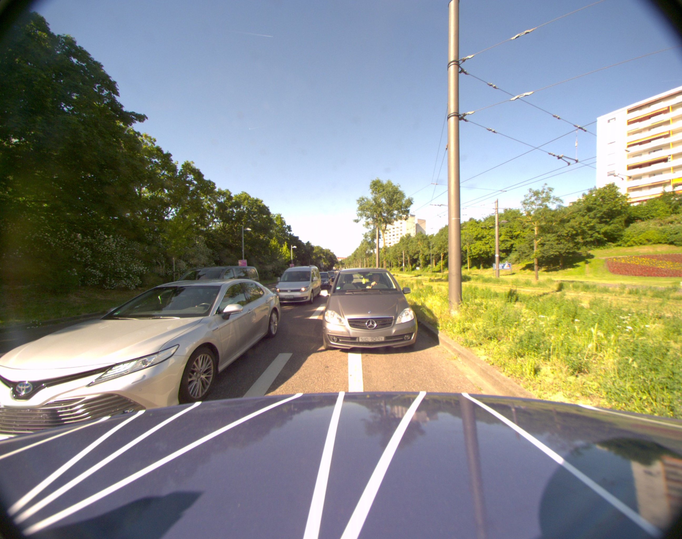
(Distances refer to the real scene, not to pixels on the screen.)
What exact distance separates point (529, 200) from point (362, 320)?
21921 mm

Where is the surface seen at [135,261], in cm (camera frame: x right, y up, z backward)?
(-1430, 70, -1658)

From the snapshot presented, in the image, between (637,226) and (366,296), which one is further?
(637,226)

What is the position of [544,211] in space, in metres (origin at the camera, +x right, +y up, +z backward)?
(15.19, 4.54, -17.98)

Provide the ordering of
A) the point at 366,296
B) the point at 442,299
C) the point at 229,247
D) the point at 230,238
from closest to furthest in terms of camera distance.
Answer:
the point at 366,296 → the point at 442,299 → the point at 230,238 → the point at 229,247

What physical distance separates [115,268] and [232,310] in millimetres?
15483

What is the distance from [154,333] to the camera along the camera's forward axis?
3.11 metres

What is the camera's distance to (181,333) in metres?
2.99

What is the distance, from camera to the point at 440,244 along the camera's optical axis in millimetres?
37566

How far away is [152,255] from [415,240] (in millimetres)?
44169

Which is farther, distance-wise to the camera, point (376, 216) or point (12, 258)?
point (376, 216)

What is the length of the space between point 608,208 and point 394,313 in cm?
4795

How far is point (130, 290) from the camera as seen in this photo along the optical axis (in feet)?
49.3

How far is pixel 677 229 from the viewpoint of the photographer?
101 feet

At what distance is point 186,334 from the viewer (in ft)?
9.92

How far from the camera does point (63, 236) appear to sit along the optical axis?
1265 centimetres

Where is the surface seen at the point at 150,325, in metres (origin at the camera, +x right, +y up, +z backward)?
(-2.71, -0.75, -3.37)

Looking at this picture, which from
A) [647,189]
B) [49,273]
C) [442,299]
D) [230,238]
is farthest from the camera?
[647,189]

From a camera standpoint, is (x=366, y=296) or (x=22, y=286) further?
(x=22, y=286)

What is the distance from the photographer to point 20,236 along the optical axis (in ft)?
37.0

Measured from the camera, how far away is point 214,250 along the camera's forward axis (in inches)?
1066

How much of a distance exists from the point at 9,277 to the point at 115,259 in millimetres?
4179

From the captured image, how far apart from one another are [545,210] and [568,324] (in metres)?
16.9
